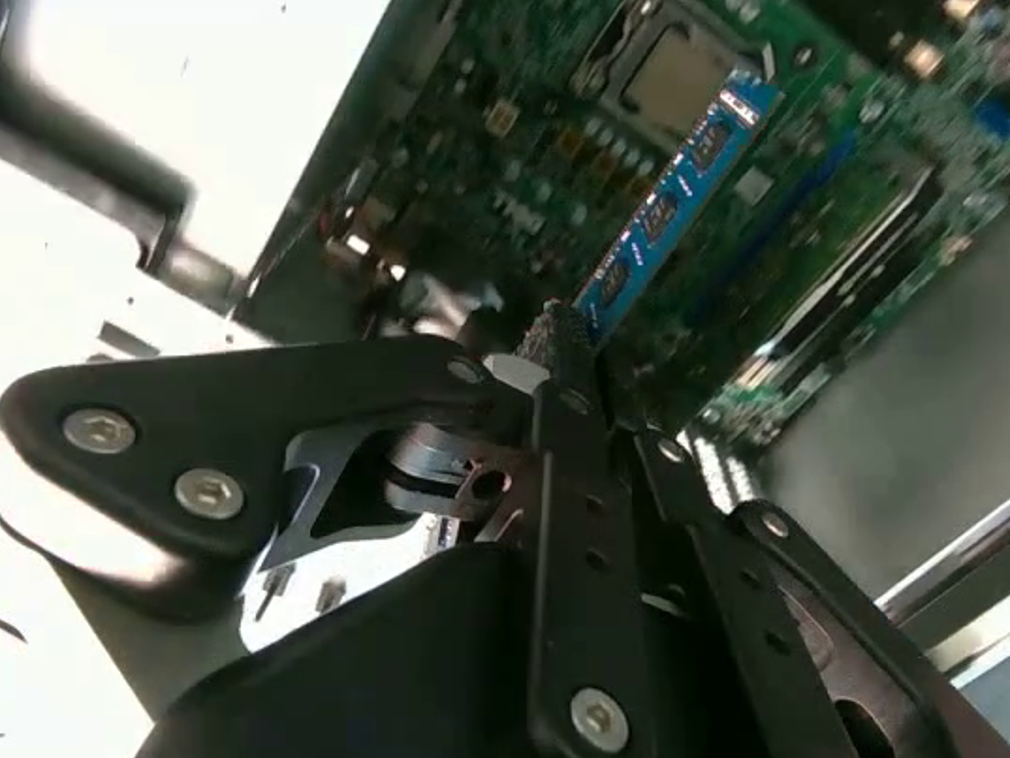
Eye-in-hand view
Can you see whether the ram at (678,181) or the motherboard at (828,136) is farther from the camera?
the motherboard

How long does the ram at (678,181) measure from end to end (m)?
around 0.057 metres

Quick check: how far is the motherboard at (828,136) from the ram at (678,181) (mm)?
around 213 millimetres

